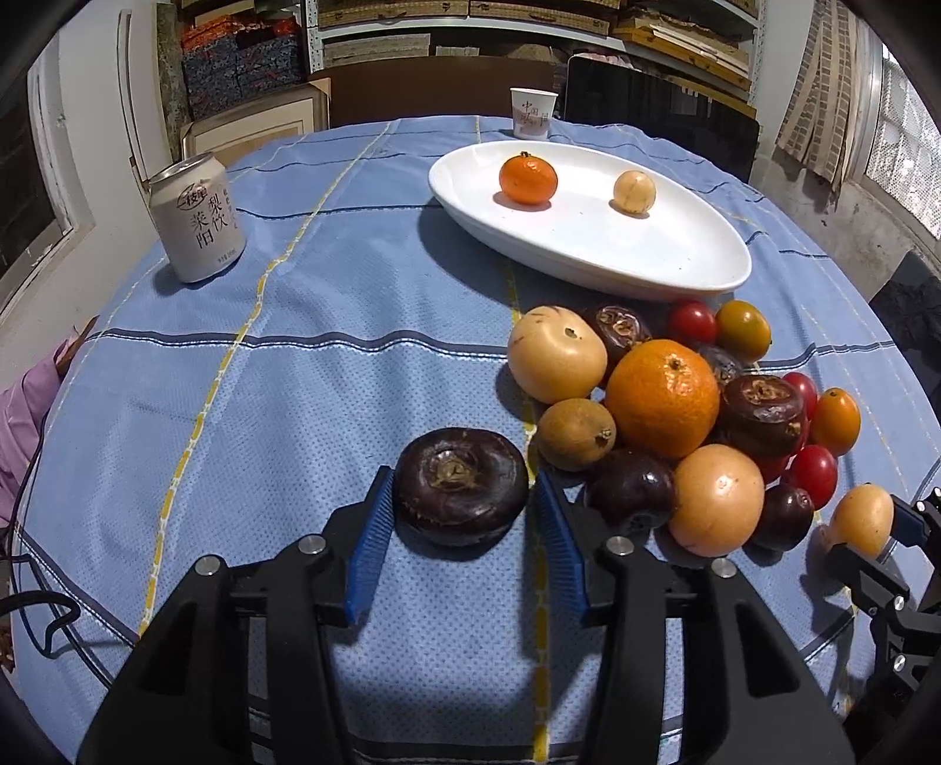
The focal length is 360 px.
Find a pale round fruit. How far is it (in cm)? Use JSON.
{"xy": [634, 190], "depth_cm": 24.8}
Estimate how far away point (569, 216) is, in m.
0.252
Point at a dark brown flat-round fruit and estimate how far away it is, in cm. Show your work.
Position in the image: (461, 495)
Endpoints: (393, 485), (528, 490)
Size in pixels = √((528 - 393)² + (490 - 485)²) = 135 px
Physical size ≈ 4.2 cm
Distance = focal length · physical size / size in pixels = 360 · 4.2 / 135 = 11.2 cm
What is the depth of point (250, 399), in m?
0.147
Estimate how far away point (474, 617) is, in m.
0.098
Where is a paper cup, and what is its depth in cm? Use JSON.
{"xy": [531, 112], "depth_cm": 41.3}
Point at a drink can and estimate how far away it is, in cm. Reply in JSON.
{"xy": [197, 226], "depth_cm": 17.9}
